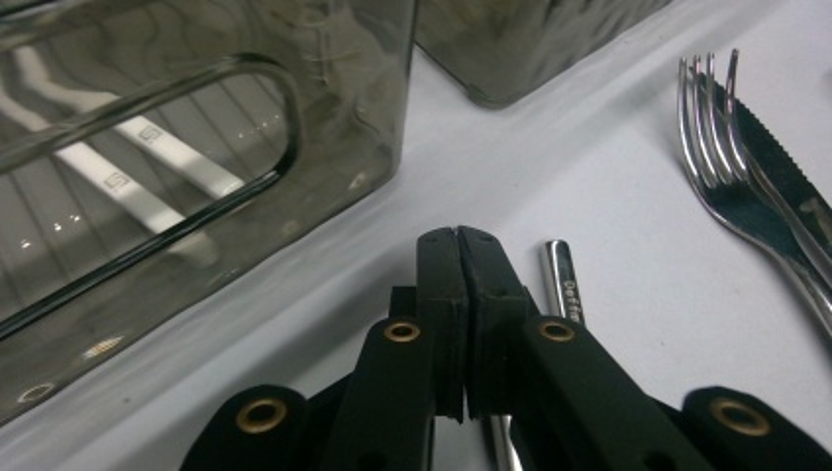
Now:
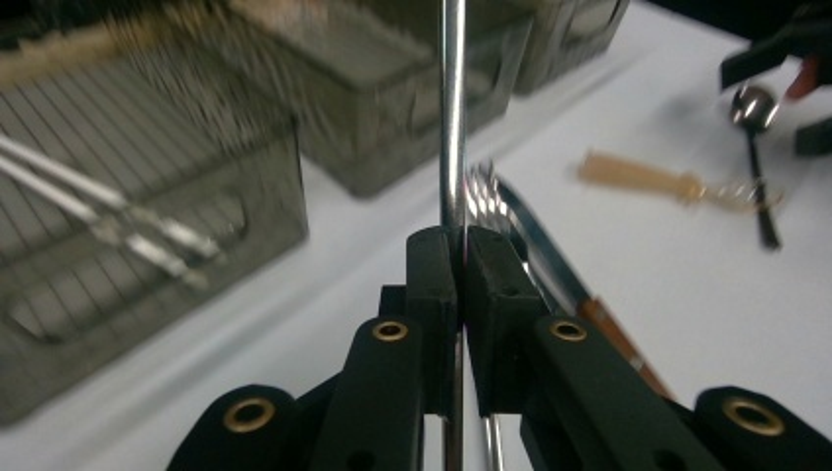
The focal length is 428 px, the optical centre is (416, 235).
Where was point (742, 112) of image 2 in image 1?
out of view
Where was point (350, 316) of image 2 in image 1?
hidden
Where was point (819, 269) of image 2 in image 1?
out of view
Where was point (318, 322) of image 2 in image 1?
hidden
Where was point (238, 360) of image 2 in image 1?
hidden
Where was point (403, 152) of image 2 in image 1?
[575, 21]
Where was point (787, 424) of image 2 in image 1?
on the gripper
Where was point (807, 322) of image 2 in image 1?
out of view
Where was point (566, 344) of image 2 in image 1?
on the gripper
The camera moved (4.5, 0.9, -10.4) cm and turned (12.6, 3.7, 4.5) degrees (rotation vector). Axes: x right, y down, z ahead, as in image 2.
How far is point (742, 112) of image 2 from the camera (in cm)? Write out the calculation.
Same point in image 1: out of view, so can't triangulate
Depth ≈ 33.7 cm
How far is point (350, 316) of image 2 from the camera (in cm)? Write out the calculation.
Same point in image 1: hidden, so can't triangulate
Depth ≈ 20.8 cm
